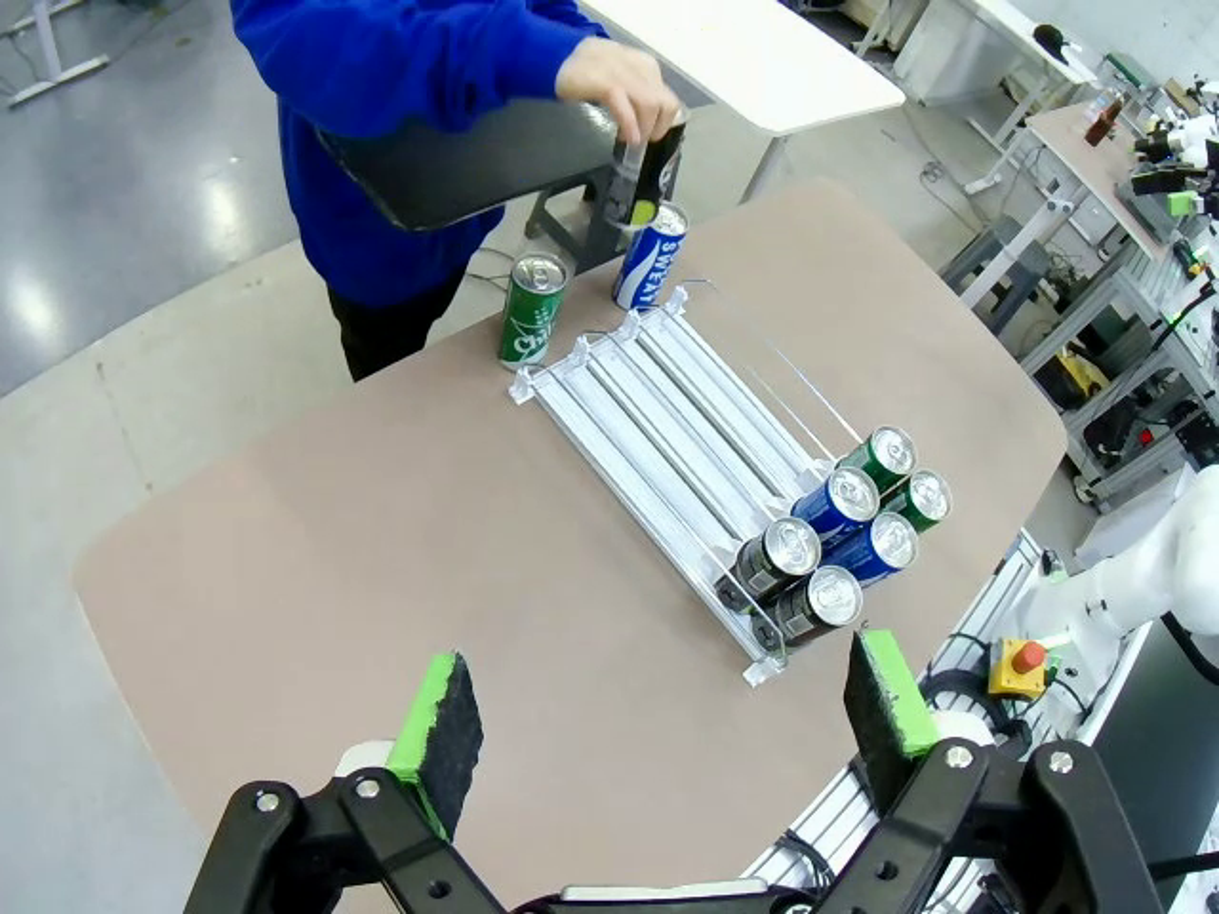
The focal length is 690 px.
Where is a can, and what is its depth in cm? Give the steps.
Location: (539, 275)
Edges: (506, 306), (556, 316)
Apparent span = sqrt((556 - 506)**2 + (316 - 306)**2) = 51 px
Physical span ~ 4.9 cm
Depth = focal length * physical span / apparent span = 690 * 4.9 / 51 = 66.3 cm
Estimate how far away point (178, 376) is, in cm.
151.4
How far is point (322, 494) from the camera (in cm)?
60.1
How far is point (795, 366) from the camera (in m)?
0.816
